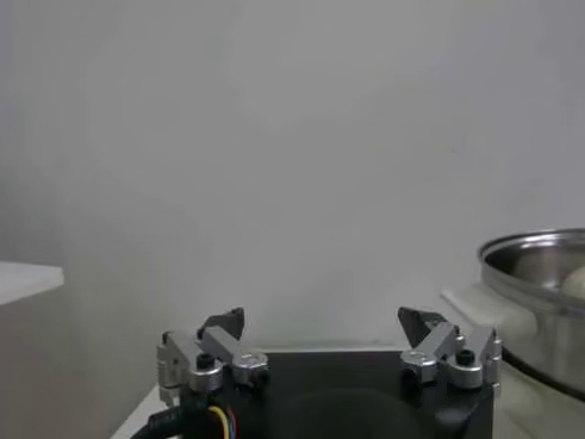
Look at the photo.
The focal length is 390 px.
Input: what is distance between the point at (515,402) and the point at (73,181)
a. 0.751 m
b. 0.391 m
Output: a
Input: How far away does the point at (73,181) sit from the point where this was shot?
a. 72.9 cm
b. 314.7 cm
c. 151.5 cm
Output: a
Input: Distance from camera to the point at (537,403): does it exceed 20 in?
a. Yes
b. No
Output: b
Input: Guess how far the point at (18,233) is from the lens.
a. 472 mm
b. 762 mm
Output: b
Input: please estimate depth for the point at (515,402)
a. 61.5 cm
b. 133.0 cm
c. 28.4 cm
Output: c
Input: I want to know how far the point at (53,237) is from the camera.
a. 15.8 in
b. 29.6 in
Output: b
